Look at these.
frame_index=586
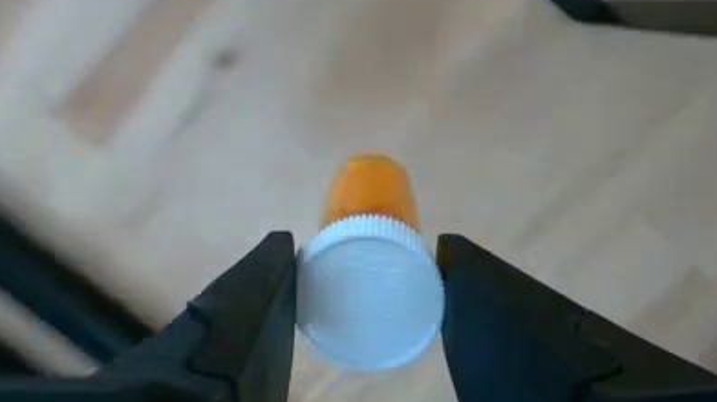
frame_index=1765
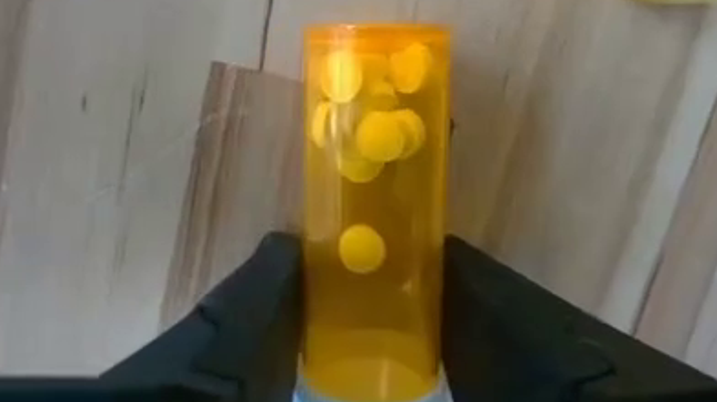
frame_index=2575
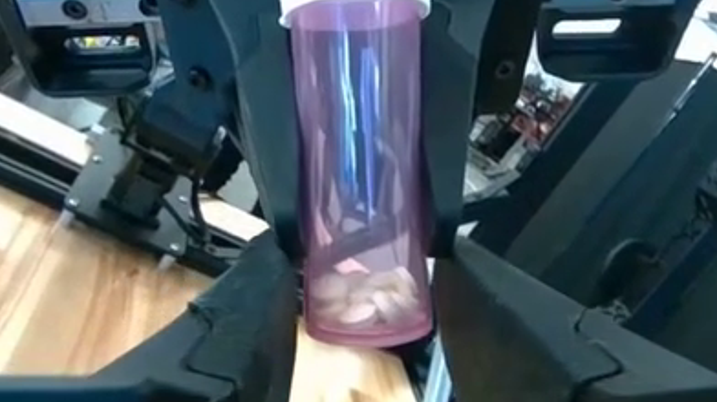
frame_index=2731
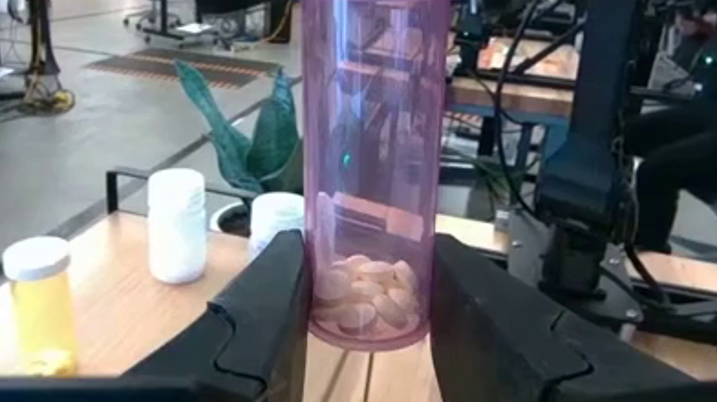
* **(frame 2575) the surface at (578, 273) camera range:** 2780 mm
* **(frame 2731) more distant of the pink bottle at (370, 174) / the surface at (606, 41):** The surface at (606, 41)
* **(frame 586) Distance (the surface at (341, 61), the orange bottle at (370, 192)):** 110 mm
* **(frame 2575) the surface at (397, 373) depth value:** 697 mm
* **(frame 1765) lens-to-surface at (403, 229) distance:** 88 mm
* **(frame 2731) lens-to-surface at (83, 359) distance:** 280 mm
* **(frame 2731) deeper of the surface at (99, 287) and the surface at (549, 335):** The surface at (99, 287)
